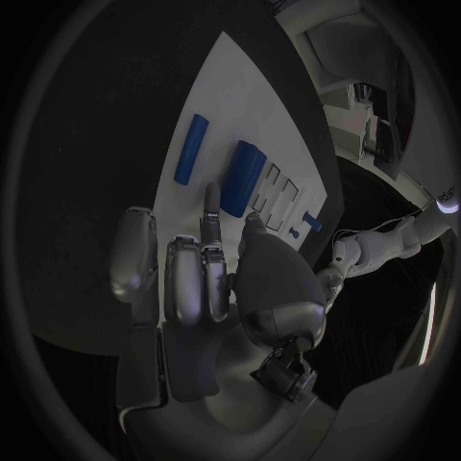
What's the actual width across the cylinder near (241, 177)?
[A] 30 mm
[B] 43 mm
[A] 30 mm
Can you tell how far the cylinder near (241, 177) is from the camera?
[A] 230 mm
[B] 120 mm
[B] 120 mm
